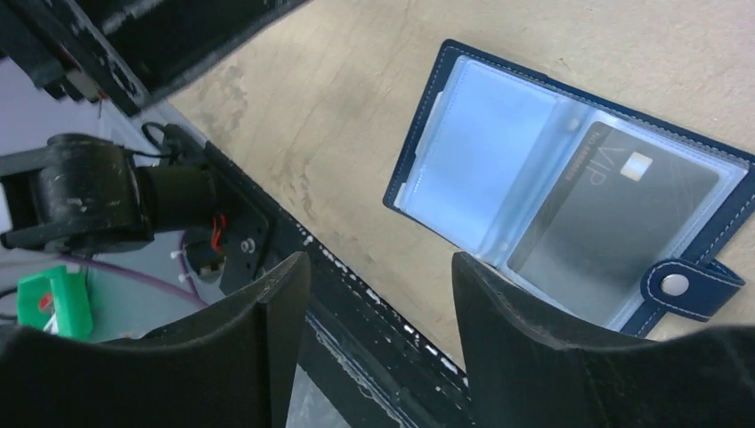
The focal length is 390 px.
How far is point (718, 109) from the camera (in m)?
0.158
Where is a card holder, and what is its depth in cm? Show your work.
Pixel: (580, 192)
Edges: (407, 137), (713, 254)
Span in pixels = √((713 - 407)² + (254 - 137)²) = 328 px
Physical span ≈ 15.4 cm
Depth = focal length · physical span / span in pixels = 390 · 15.4 / 328 = 18.3 cm
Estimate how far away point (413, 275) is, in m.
0.262
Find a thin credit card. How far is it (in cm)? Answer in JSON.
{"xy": [630, 191], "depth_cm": 17.2}
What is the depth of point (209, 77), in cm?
38.0
